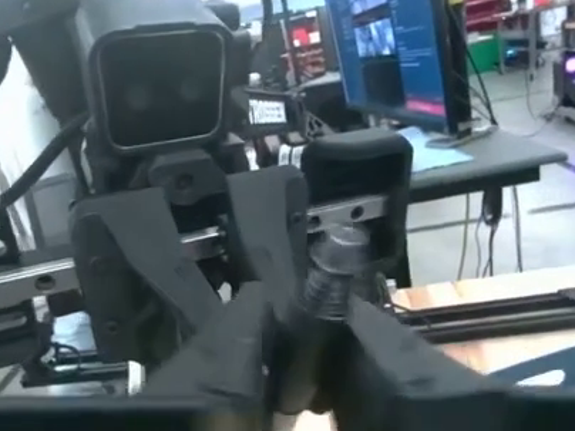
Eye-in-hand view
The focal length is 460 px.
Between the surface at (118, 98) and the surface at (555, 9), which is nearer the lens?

the surface at (118, 98)

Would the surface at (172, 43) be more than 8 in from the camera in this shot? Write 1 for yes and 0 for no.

0

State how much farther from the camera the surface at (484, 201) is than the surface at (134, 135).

49.8 in

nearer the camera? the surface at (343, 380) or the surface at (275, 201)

the surface at (343, 380)

